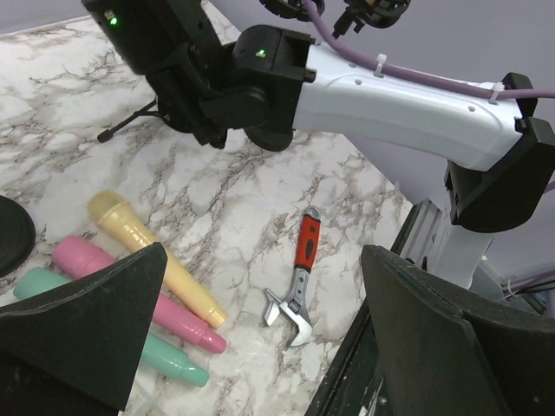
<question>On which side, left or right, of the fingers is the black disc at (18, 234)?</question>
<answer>left</answer>
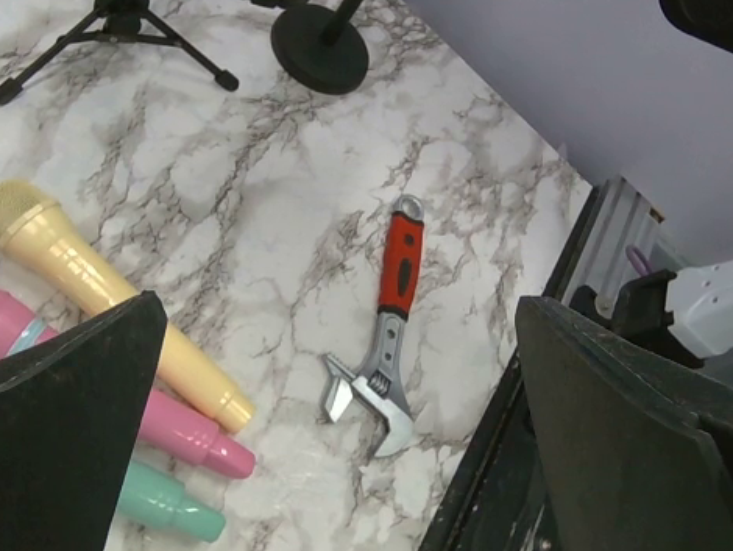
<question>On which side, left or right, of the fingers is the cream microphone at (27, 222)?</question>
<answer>left</answer>
